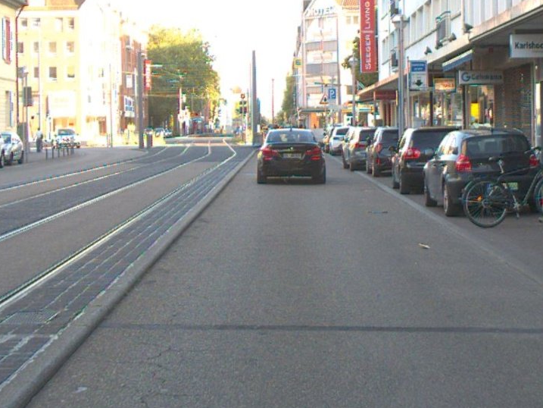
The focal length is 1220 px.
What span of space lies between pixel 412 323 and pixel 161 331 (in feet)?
6.57

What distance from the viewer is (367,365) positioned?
26.7 feet

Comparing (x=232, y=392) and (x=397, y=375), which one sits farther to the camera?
(x=397, y=375)

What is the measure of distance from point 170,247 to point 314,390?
27.4 feet

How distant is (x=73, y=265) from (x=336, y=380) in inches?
257

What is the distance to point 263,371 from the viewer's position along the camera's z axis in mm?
7894

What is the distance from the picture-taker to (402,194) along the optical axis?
91.3 ft

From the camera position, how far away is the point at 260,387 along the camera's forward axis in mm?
7590

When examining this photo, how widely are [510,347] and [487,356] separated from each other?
1.24ft

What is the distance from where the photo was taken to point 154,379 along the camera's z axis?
773 centimetres

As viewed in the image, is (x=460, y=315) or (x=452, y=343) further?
(x=460, y=315)

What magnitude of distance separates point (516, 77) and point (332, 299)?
2667 cm

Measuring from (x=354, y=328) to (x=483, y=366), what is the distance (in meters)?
1.68

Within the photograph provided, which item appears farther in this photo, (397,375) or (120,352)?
(120,352)

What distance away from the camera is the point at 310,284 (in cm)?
1234

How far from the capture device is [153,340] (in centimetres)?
919

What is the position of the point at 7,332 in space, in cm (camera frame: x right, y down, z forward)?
(-192, 89, 902)

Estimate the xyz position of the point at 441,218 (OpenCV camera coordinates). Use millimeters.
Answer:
(2886, 223, 20792)

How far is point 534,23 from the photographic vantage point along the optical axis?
84.3 feet

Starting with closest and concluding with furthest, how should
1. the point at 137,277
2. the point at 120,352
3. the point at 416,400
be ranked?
the point at 416,400 < the point at 120,352 < the point at 137,277

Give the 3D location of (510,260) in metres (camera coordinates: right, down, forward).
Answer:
(2.78, 0.62, 14.27)

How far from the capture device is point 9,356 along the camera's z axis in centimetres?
807

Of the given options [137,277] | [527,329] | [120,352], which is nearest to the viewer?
[120,352]
